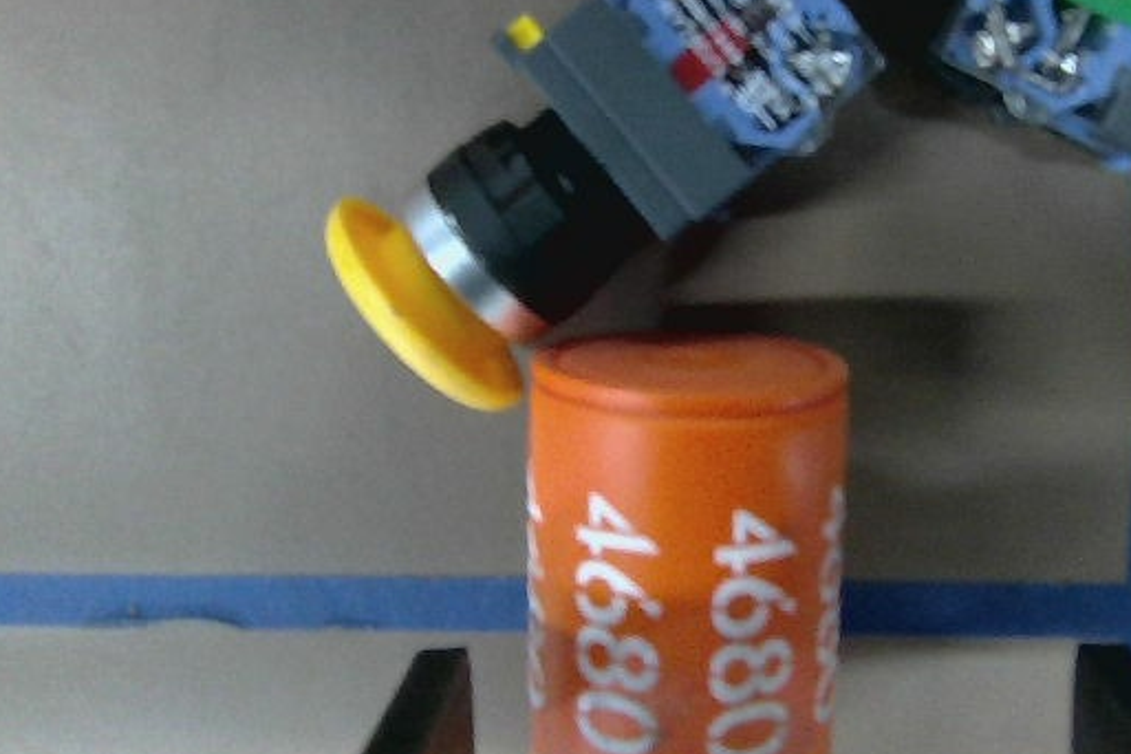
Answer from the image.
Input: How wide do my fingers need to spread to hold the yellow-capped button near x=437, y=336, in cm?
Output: approximately 1.1 centimeters
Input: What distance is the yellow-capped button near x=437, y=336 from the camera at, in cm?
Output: approximately 14.1 centimeters
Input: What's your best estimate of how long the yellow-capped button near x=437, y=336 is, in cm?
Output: approximately 3.6 centimeters
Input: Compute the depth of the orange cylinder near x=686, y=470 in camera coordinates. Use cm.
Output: approximately 12.8 centimeters
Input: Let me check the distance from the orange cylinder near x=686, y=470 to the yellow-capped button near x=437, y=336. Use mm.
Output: approximately 40 millimeters
